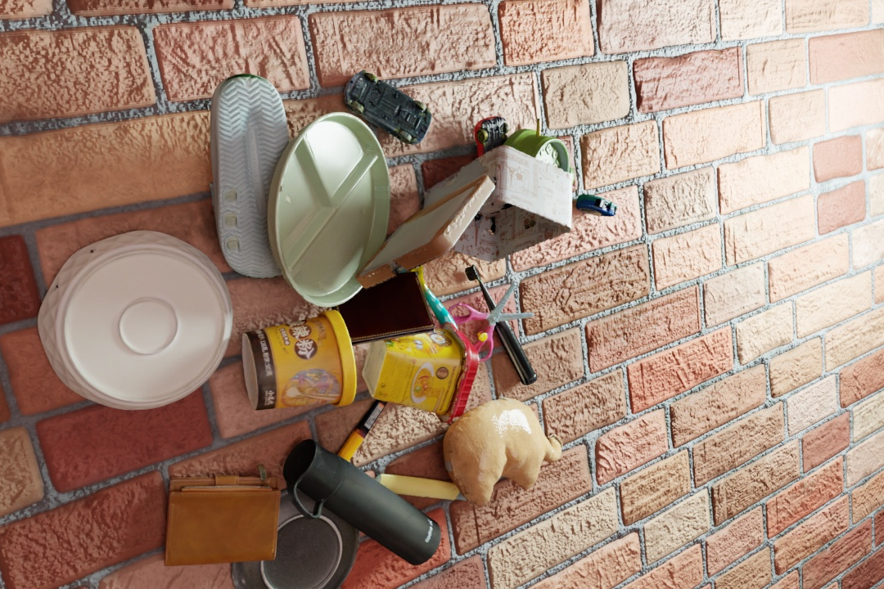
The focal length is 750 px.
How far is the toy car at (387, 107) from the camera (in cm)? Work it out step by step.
Opposite edges: (346, 84), (427, 131)
Actual size across the view ≈ 12.0 cm
Apparent size = √((427 - 346)² + (131 - 84)²) = 94 px
Distance from the camera = focal length × actual size / apparent size = 750 × 12.0 / 94 = 95.7 cm
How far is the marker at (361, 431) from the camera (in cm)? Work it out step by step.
Opposite edges: (380, 401), (343, 458)
Actual size across the view ≈ 9.3 cm
Apparent size = √((380 - 343)² + (458 - 401)²) = 68 px
Distance from the camera = focal length × actual size / apparent size = 750 × 9.3 / 68 = 102.6 cm
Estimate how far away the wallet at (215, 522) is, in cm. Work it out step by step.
Opposite edges: (167, 517), (279, 517)
Actual size across the view ≈ 13.5 cm
Apparent size = 279 - 167 = 112 px
Distance from the camera = focal length × actual size / apparent size = 750 × 13.5 / 112 = 90.4 cm
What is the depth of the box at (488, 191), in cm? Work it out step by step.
Opposite edges: (357, 276), (573, 191)
Actual size across the view ≈ 29.2 cm
Apparent size = √((573 - 357)² + (276 - 191)²) = 232 px
Distance from the camera = focal length × actual size / apparent size = 750 × 29.2 / 232 = 94.4 cm
